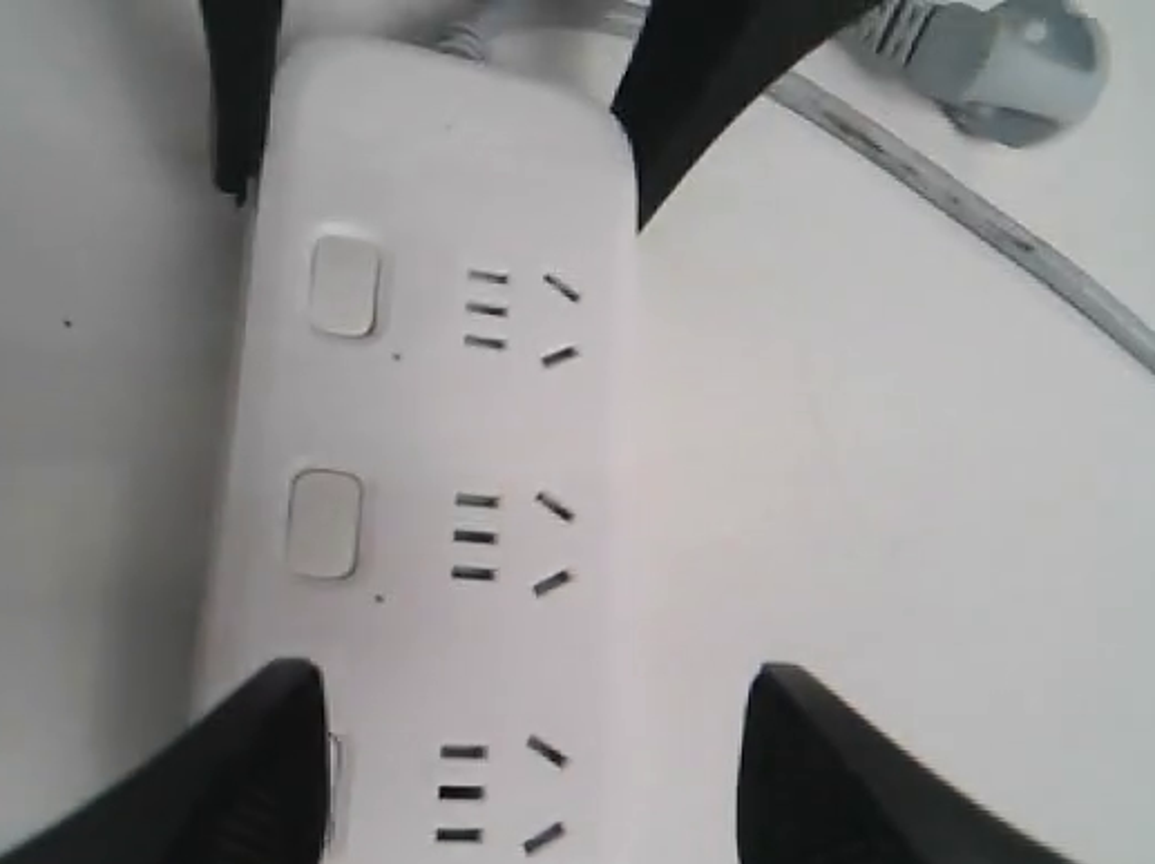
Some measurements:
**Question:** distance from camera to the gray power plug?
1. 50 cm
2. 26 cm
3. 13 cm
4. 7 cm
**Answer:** 2. 26 cm

